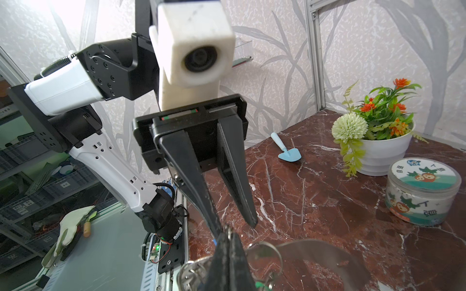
remaining gripper advance to the flower pot at pixel 380,151?
Moving straight along its axis, the tool tip reaches the level of the flower pot at pixel 380,151 after 9.8 inches.
Which way should the end effector shift to line up with the flower pot at pixel 380,151, left or right?
To bring the tool in line with the flower pot at pixel 380,151, nudge it right.
